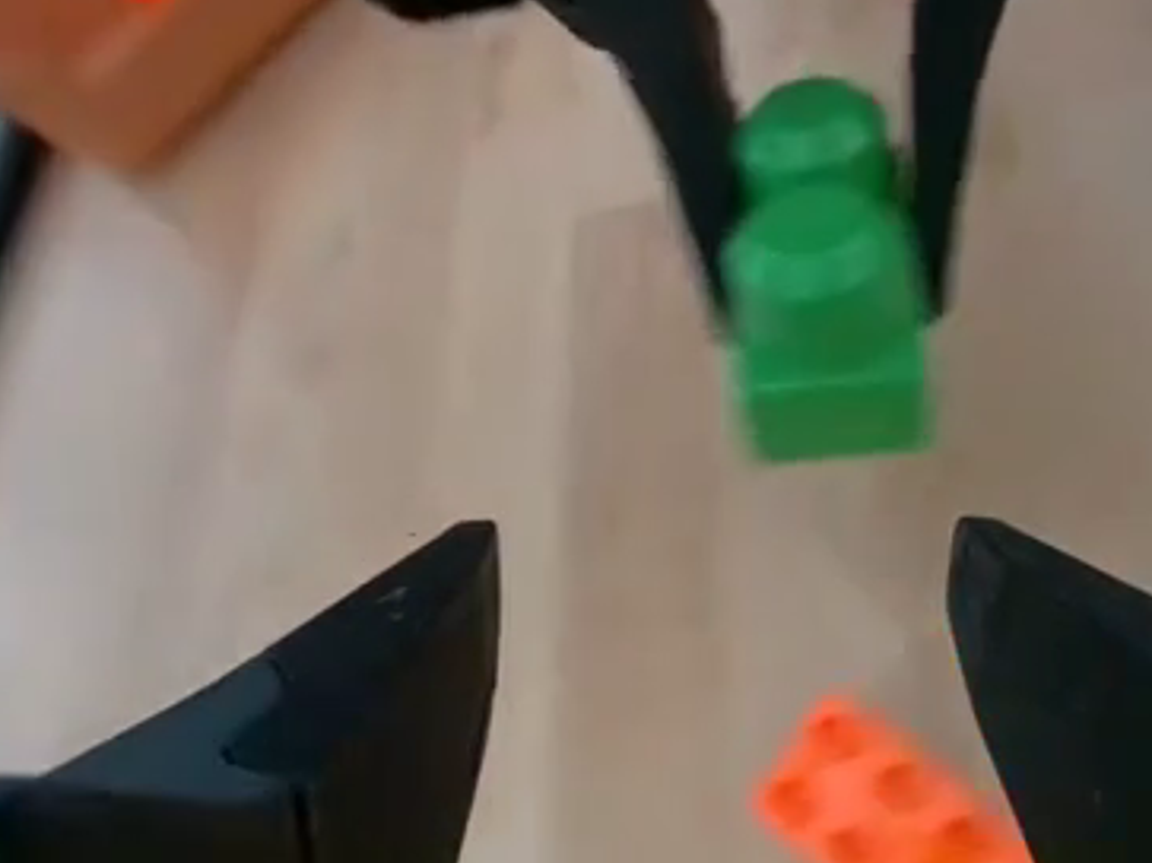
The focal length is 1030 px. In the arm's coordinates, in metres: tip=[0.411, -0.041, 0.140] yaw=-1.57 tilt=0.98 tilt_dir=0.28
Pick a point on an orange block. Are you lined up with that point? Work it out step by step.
Orange block: at (867, 810)
Where the gripper would land if it went straight down: (915, 806)
Offset right in the image ~ -0.010 m
Offset up in the image ~ 0.000 m
Image right, in the arm's axes = (cos(yaw), sin(yaw)) = (cos(-1.57), sin(-1.57)) = (0.001, -1.000)
Image up, in the arm's axes = (-sin(yaw), cos(yaw)) = (1.000, 0.001)
Move = offset right * image right + offset up * image up = -0.010 * (0.001, -1.000) + 0.000 * (1.000, 0.001) = (0.000, 0.010) m
Target = tip + move = (0.411, -0.041) + (0.000, 0.010) = (0.411, -0.031) m
Distance to move = sqrt(0.000**2 + 0.010**2) = 0.010 m
Lined up (within 0.02 m)? 0.010 < 0.02, so yes
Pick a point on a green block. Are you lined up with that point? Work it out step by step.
Green block: at (820, 252)
Where the gripper would land if it went straight down: (915, 806)
Offset right in the image ~ 0.012 m, ignoring height (the point only appears left of the landing spot because of the viewpoint)
Offset up in the image ~ 0.057 m
Image right, in the arm's axes = (cos(yaw), sin(yaw)) = (cos(-1.57), sin(-1.57)) = (0.001, -1.000)
Image up, in the arm's axes = (-sin(yaw), cos(yaw)) = (1.000, 0.001)
Move = offset right * image right + offset up * image up = 0.012 * (0.001, -1.000) + 0.057 * (1.000, 0.001) = (0.057, -0.012) m
Target = tip + move = (0.411, -0.041) + (0.057, -0.012) = (0.468, -0.053) m
Distance to move = sqrt(0.057**2 + (-0.012)**2) = 0.058 m
Lined up (within 0.02 m)? 0.058 >= 0.02, so no
